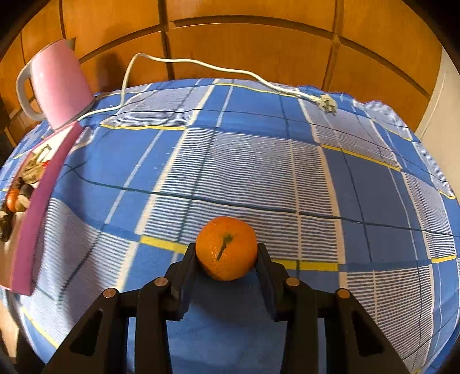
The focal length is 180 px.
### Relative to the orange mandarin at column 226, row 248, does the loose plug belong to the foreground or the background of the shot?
the background

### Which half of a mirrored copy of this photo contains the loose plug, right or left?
left

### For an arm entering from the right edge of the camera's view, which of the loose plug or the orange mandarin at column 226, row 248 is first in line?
the loose plug

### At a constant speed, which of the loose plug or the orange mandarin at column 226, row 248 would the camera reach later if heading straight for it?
the loose plug

